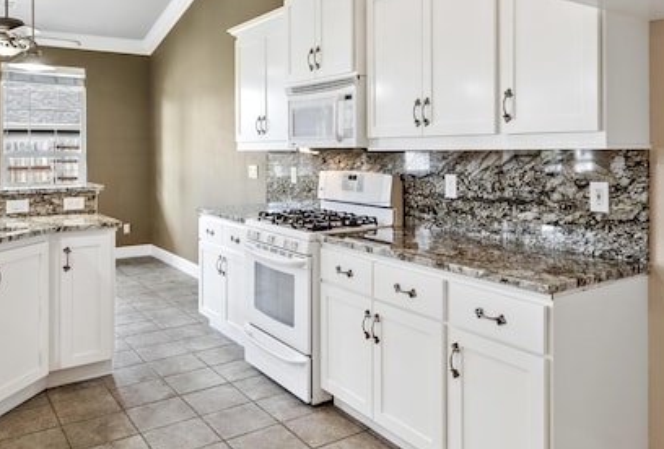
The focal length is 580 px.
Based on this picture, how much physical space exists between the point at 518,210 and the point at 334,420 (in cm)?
142

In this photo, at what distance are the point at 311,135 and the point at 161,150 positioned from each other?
4064 mm

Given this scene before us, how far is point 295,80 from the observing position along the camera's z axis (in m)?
3.66

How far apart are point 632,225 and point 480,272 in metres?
0.70

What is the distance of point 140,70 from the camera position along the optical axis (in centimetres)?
731

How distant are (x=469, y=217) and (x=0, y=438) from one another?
2558mm

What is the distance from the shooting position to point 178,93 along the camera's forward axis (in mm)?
6540

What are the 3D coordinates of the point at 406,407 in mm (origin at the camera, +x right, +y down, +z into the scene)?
(320, 789, 2595)

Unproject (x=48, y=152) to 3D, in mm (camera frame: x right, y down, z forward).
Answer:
(-3368, -864, 6771)

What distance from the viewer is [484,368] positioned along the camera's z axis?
2.21 m

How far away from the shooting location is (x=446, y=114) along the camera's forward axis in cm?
268

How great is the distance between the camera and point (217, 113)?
5627 millimetres

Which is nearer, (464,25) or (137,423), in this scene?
(464,25)

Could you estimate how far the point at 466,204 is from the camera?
2.99m

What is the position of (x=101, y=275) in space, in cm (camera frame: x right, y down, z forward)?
(-142, 31, 359)

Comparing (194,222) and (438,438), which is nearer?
(438,438)

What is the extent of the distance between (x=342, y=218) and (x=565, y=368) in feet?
5.58

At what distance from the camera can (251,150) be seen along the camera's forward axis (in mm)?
4694

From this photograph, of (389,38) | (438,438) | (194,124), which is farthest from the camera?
(194,124)

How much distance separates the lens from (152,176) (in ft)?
24.3

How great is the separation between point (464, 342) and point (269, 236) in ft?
4.89

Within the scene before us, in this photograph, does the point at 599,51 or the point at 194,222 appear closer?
the point at 599,51

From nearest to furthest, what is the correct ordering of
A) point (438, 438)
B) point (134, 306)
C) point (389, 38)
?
point (438, 438) < point (389, 38) < point (134, 306)
